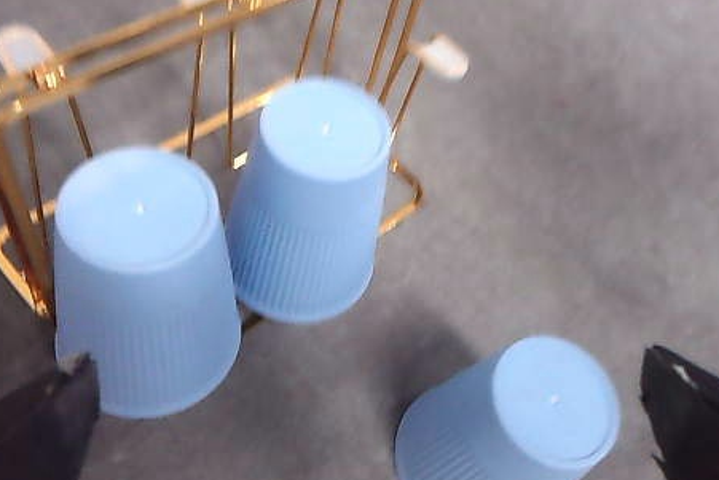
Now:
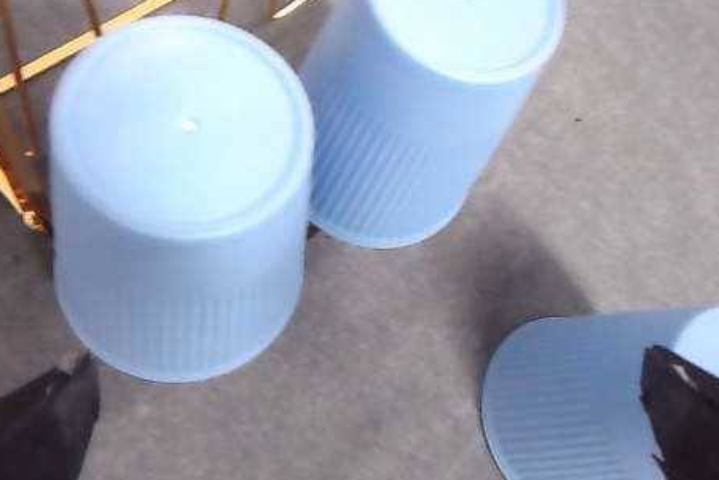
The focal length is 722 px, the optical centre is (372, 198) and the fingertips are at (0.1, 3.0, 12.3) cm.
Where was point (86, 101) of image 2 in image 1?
[76, 193]
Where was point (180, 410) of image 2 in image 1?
[147, 457]
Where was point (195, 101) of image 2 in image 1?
[144, 190]
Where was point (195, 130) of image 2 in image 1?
[143, 208]
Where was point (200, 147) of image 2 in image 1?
[146, 218]
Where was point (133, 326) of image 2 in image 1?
[106, 361]
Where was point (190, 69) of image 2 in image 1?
[143, 176]
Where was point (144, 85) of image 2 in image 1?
[114, 184]
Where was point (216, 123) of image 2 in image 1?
[156, 203]
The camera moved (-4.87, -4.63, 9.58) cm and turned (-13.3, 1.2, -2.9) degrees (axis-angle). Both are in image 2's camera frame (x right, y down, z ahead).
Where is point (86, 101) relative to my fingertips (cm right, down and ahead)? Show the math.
In image 1: (76, 193)
Lens distortion: small
Corrected for the turn = (76, 193) rotated by (13.3, -1.2, 2.9) degrees = (53, 5)
Shift in y = 5 - 101 = -96 px
Pixels from centre = 5 - 198 = -193 px
Depth = (focal length · move down - pixels from centre · move ahead) / shift = (722 · (-4.63) - (-193) · 9.58) / (-96) = (-3342.86 - (-1848.94)) / (-96) = -1493.92 / (-96) = 15.6 cm
Right of the camera = (x - centre x) · depth / focal length = (86 - 372) · 15.6 / 722 = -6.2 cm
Down from the camera = (y - centre y) · depth / focal length = (101 - 198) · 15.6 / 722 = -2.1 cm
From the fingertips = (right, down, depth) - fingertips = (-6.2, -2.1, 15.6) - (0.1, 3.0, 12.3) = (-6.3, -5.1, 3.3) cm
Is that point where the fingertips would close? no
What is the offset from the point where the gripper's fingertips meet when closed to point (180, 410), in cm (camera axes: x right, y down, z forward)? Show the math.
In image 1: (147, 457)
Lens distortion: small
Corrected for the turn = (147, 457) rotated by (13.3, -1.2, 2.9) degrees = (134, 269)
Shift in y = 269 - 410 = -141 px
Pixels from centre = 269 - 198 = 71 px
Depth = (focal length · move down - pixels from centre · move ahead) / shift = (722 · (-4.63) - 71 · 9.58) / (-141) = (-3342.86 - 680.18) / (-141) = -4023.04 / (-141) = 28.5 cm
Right of the camera = (x - centre x) · depth / focal length = (180 - 372) · 28.5 / 722 = -7.6 cm
Down from the camera = (y - centre y) · depth / focal length = (410 - 198) · 28.5 / 722 = 8.4 cm
From the fingertips = (right, down, depth) - fingertips = (-7.6, 8.4, 28.5) - (0.1, 3.0, 12.3) = (-7.7, 5.4, 16.2) cm
Is that point where the fingertips would close? no
